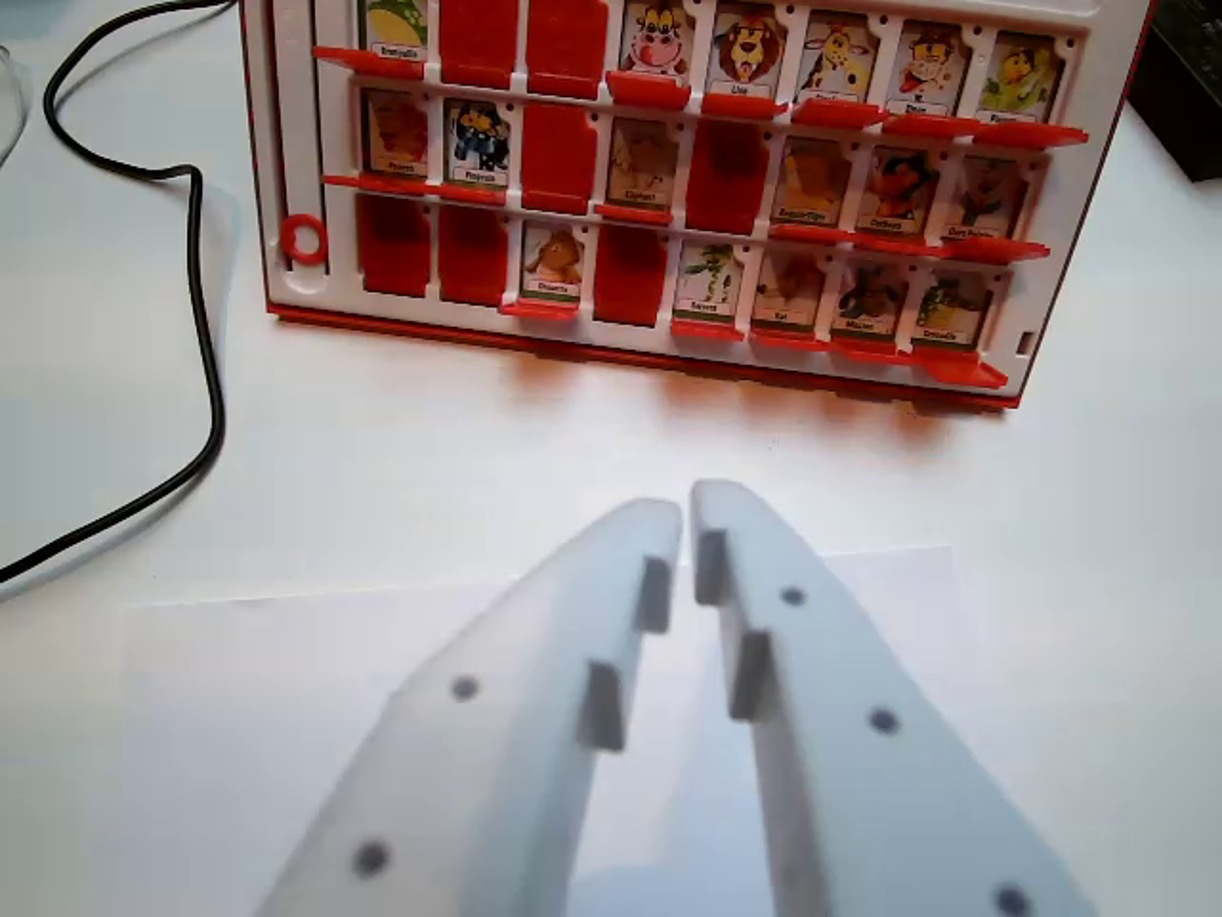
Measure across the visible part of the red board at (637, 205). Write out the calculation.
Real span: about 30.5 cm
Endpoints: (258, 205), (1087, 205)
Apparent span = 1087 - 258 = 829 px
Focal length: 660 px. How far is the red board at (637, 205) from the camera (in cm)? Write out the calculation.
Distance = focal length * real span / apparent span = 660 * 30.5 / 829 = 24.3 cm
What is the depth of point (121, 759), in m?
0.211
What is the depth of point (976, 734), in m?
0.221
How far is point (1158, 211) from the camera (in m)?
0.317
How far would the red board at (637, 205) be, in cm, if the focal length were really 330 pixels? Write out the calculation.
Distance = focal length * real span / apparent span = 330 * 30.5 / 829 = 12.1 cm
